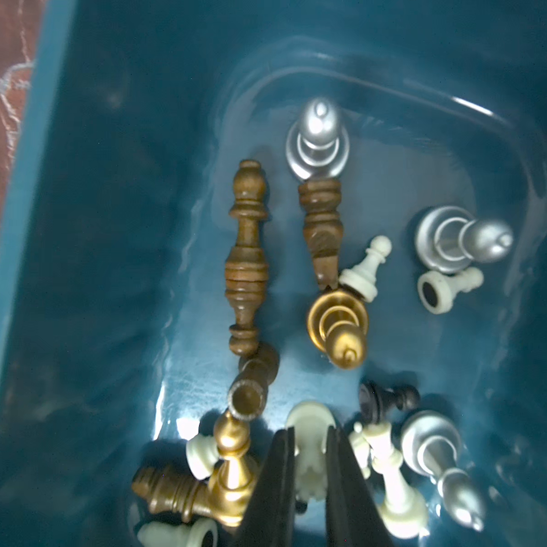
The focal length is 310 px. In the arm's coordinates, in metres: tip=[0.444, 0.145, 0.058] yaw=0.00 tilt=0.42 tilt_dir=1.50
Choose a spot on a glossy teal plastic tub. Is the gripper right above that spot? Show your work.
Glossy teal plastic tub: pixel (105, 237)
Spot straight below the gripper: (309, 444)
Gap right in the image ≈ -0.056 m
Gap up in the image ≈ 0.059 m
Image right, in the arm's axes = (cos(yaw), sin(yaw)) = (cos(0.00), sin(0.00)) = (1.000, 0.000)
Image up, in the arm's axes = (-sin(yaw), cos(yaw)) = (0.000, 1.000)
Move = gap right × image right + gap up × image up = -0.056 × (1.000, 0.000) + 0.059 × (0.000, 1.000) = (-0.056, 0.059) m
Target = tip + move = (0.444, 0.145) + (-0.056, 0.059) = (0.388, 0.204) m
Distance to move = √((-0.056)² + 0.059²) = 0.081 m
Lined up (within 0.02 m)? 0.081 ≥ 0.02, so no
